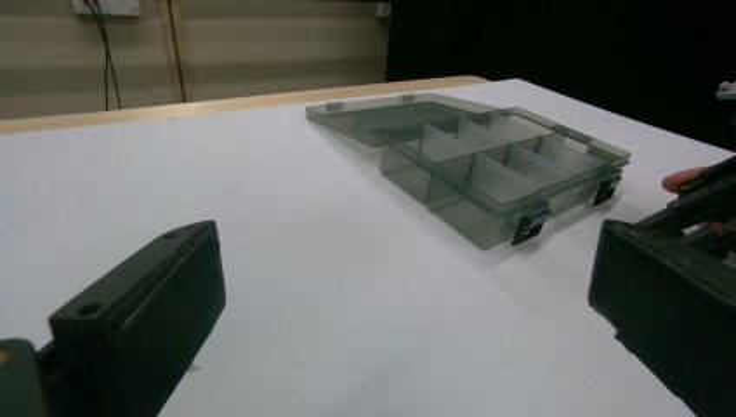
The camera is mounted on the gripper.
point (571, 242) z-depth:
28.9 centimetres
point (374, 158) z distance from camera:
36.5 centimetres
measured depth of point (223, 198):
28.3 centimetres
camera proximity point (566, 152) vs point (436, 178):
point (436, 178)
point (563, 72) range from camera:
110.1 centimetres
